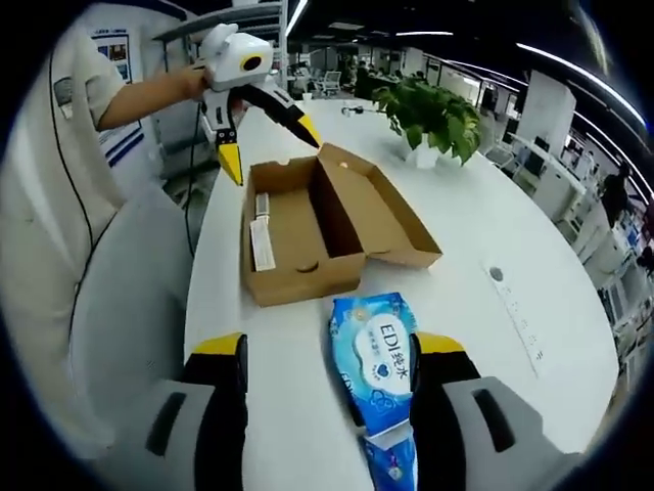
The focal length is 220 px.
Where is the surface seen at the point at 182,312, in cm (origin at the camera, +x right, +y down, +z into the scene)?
(-27.1, 13.2, 31.9)

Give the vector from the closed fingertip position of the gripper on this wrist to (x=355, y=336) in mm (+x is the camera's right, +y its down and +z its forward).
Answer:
(22, 59, 116)

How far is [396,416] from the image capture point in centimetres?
16.9

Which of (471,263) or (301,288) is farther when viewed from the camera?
(471,263)

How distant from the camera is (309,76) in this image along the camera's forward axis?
14.137 ft

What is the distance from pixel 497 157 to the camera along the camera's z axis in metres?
1.922

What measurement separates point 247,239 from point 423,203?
0.422 metres

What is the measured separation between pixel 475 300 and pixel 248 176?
0.499m

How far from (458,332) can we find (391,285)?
14.1 centimetres

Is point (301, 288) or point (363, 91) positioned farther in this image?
point (363, 91)

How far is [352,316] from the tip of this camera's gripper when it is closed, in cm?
14.2

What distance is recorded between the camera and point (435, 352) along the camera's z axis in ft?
0.257

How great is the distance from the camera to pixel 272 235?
404 mm

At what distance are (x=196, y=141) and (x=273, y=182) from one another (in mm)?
1630

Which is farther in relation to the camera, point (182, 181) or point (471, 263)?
point (182, 181)

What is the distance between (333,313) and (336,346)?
0.043 m

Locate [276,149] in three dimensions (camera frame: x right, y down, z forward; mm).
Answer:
(-183, -326, 701)

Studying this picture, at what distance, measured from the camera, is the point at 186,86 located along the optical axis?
19.1cm

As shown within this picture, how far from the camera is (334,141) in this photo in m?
0.752

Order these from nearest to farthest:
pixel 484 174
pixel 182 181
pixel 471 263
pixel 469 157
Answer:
1. pixel 471 263
2. pixel 469 157
3. pixel 484 174
4. pixel 182 181

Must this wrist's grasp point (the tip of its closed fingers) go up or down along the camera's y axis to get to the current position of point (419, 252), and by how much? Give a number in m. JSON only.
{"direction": "up", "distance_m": 0.041}

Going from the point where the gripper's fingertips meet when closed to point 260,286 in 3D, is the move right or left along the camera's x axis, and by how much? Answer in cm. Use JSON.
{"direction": "left", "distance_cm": 9.9}

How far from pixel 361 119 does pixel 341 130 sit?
0.894 ft

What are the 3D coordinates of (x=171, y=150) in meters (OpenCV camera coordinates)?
(-1.397, -0.809, 1.417)

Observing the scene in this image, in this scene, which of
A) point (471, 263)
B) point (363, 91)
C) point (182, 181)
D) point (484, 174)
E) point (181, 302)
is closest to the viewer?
point (181, 302)

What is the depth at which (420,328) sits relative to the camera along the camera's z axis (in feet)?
0.940

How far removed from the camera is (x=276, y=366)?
24.7cm
